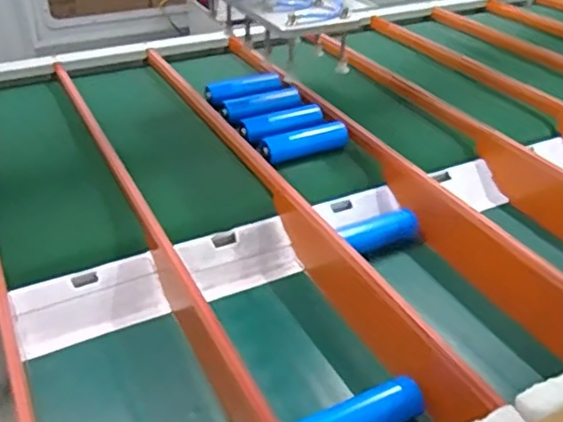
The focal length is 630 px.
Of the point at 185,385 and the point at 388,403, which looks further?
the point at 185,385

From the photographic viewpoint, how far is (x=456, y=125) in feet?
3.332

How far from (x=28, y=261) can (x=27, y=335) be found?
0.094 meters

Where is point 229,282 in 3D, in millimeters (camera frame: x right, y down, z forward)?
(-65, 90, 791)

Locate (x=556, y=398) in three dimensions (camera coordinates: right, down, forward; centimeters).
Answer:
(22.6, 15.4, 51.2)

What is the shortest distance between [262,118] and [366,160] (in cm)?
17.7

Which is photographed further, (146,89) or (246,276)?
(146,89)

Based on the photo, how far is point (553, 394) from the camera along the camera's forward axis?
0.513m

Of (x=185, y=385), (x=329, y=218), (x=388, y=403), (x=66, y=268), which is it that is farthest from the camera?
(x=329, y=218)

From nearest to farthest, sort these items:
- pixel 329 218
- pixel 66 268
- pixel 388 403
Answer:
1. pixel 388 403
2. pixel 66 268
3. pixel 329 218

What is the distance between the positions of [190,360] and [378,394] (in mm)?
216

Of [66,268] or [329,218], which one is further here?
[329,218]

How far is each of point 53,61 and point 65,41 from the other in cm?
38.5

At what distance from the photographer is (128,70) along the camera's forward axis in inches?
48.36

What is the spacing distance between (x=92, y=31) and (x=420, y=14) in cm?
81.7

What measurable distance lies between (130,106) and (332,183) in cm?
42.1

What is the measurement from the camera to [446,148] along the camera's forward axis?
3.358 feet

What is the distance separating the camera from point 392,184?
918mm

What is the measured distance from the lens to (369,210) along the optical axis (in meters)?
0.886

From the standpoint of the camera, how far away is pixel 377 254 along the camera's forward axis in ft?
2.667

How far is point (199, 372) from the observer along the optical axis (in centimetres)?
67.8

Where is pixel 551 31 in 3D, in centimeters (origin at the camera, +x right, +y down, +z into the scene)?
(61.1, -40.5, 140.6)

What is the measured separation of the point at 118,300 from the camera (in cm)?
75.4
